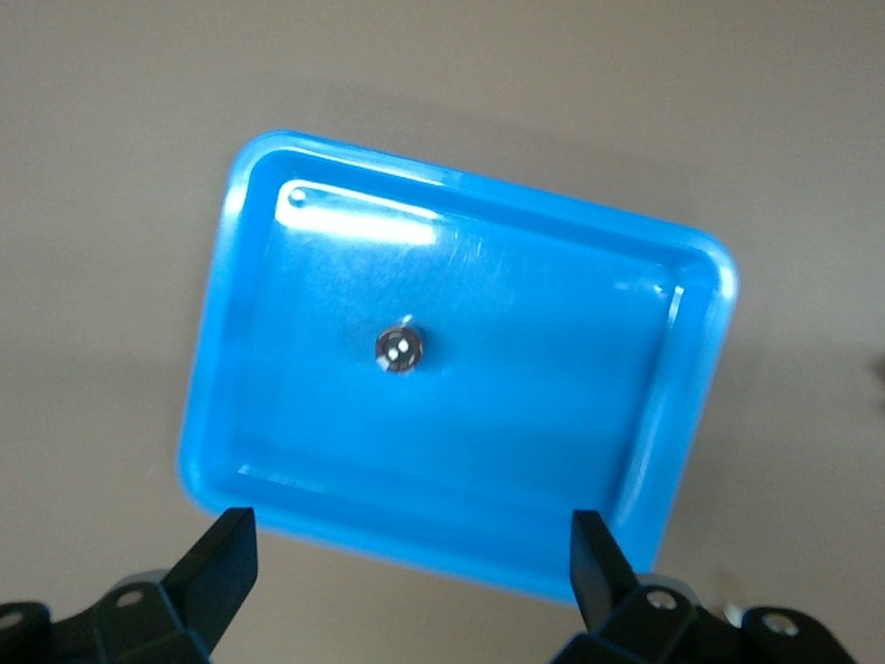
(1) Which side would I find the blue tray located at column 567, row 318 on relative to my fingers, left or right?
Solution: Right
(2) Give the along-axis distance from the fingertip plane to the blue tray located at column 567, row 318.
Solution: 21.5 centimetres
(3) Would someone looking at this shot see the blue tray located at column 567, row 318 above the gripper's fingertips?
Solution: Yes
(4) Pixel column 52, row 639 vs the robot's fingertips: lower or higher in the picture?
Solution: Lower
